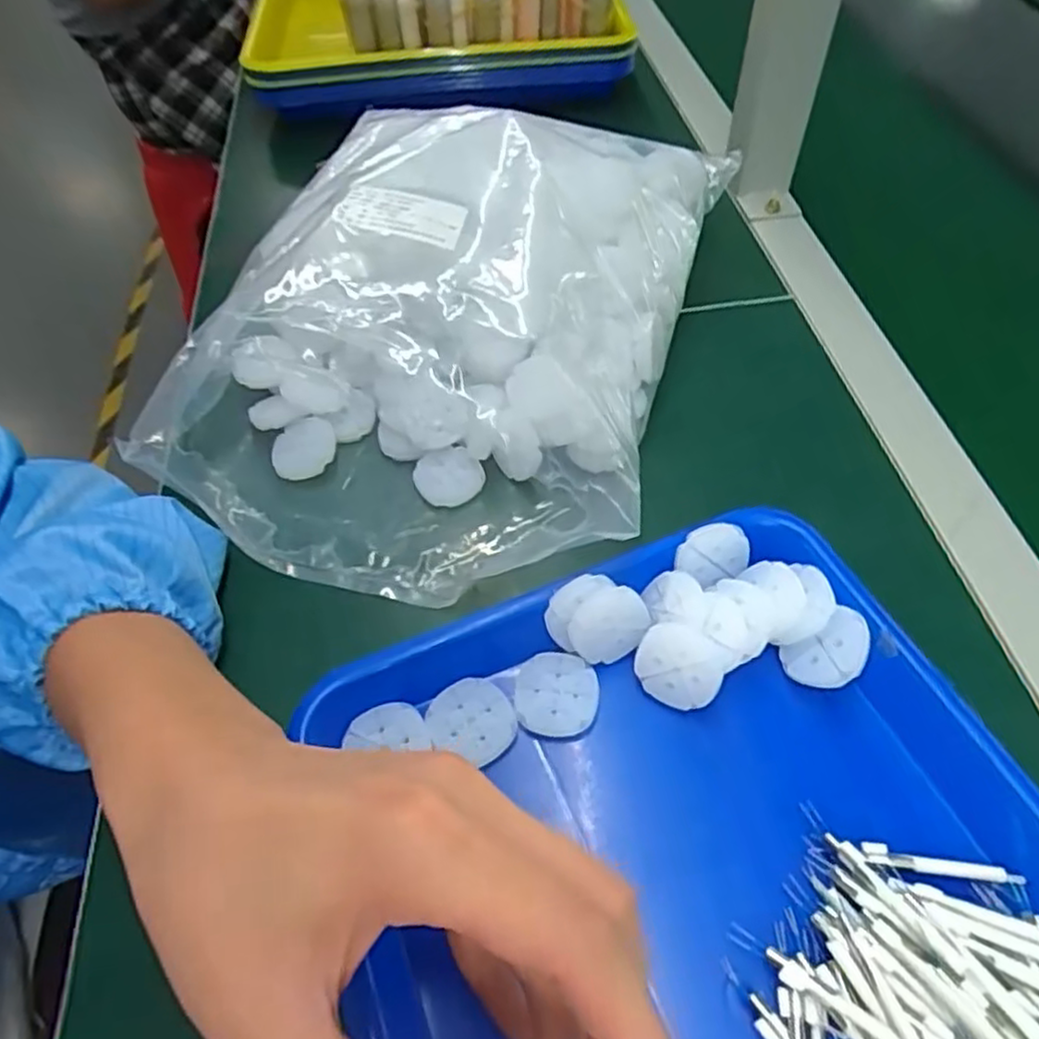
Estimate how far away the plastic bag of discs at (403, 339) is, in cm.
40.9
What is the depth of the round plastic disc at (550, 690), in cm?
30.4
